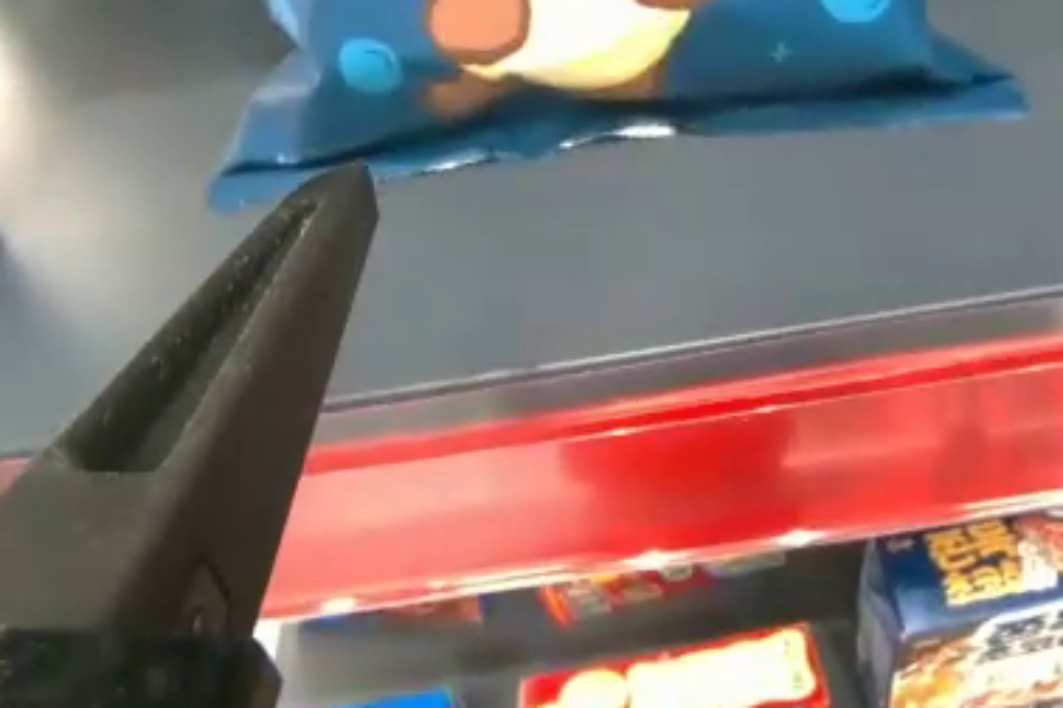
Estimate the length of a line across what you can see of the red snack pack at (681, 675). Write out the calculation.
Physical size ≈ 15.1 cm
Edge pixels: (535, 675), (822, 675)
Apparent size = 822 - 535 = 287 px
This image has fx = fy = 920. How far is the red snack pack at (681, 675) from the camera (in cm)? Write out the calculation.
Depth = focal length × physical size / apparent size = 920 × 15.1 / 287 = 48.4 cm
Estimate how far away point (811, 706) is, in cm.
45.9
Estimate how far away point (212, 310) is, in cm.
9.4
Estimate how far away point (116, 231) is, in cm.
24.2
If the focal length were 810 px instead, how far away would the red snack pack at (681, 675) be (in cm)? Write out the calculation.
Depth = focal length × physical size / apparent size = 810 × 15.1 / 287 = 42.6 cm
